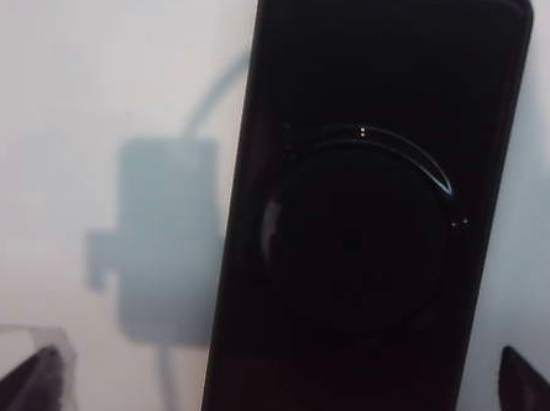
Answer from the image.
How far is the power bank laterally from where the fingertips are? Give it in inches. Looks like 0.7 in to the right.
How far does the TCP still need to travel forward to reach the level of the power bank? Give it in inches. 2.2 in in the pointing direction.
